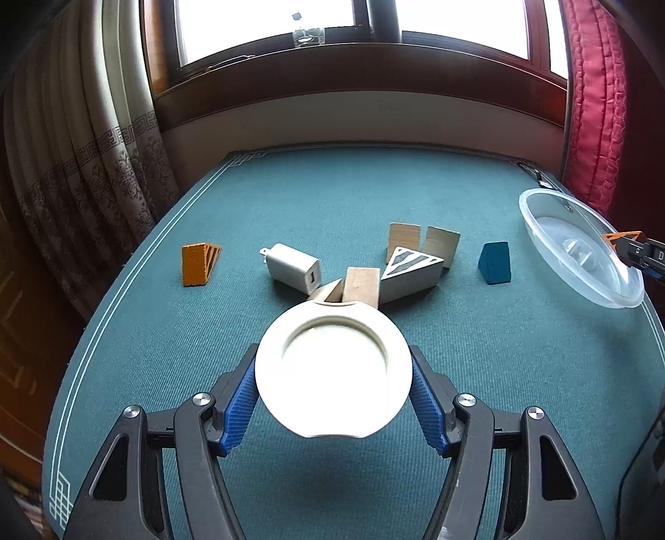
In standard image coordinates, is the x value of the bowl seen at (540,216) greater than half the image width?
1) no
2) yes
2
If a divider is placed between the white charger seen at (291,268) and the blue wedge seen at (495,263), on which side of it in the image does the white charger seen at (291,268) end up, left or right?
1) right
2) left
2
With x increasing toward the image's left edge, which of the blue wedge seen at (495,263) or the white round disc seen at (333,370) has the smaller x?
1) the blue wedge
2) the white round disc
1
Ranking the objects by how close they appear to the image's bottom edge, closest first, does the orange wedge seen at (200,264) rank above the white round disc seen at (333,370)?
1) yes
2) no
2
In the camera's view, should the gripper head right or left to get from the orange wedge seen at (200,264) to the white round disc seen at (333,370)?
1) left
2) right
2
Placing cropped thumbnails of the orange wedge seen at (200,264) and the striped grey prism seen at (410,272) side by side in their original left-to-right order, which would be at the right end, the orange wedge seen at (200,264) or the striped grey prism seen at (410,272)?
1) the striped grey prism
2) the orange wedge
1
